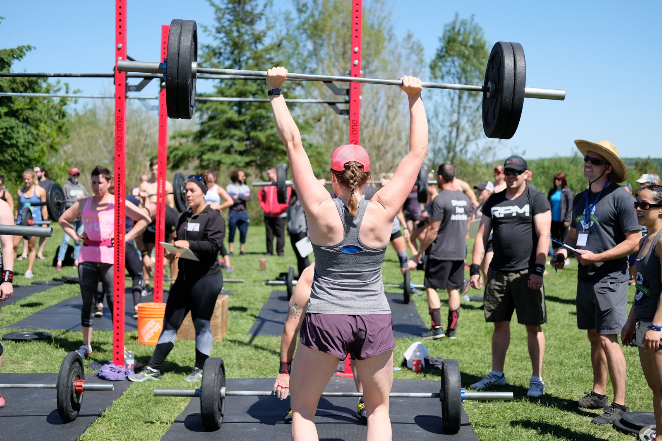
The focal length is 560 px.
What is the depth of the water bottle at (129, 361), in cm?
502.7
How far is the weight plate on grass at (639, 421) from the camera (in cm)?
393.9
